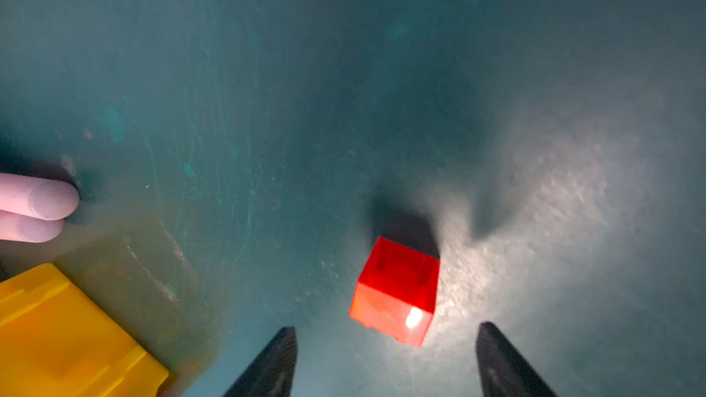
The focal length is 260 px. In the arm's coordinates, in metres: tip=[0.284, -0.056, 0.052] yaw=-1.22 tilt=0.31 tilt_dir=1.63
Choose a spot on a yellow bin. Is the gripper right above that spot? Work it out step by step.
Yellow bin: pixel (82, 379)
Where the gripper would land: (380, 321)
Gap right in the image: about -0.236 m
Gap up in the image: about -0.119 m
Image right, in the arm's axes = (cos(yaw), sin(yaw)) = (cos(-1.22), sin(-1.22)) = (0.344, -0.939)
Image up, in the arm's axes = (-sin(yaw), cos(yaw)) = (0.939, 0.344)
Move = gap right * image right + gap up * image up = -0.236 * (0.344, -0.939) + (-0.119) * (0.939, 0.344) = (-0.193, 0.181) m
New position = tip + move = (0.284, -0.056) + (-0.193, 0.181) = (0.091, 0.125) m
Length of the move = sqrt((-0.193)^2 + 0.181^2) = 0.265 m
Lined up (within 0.02 m)? 0.265 >= 0.02, so no
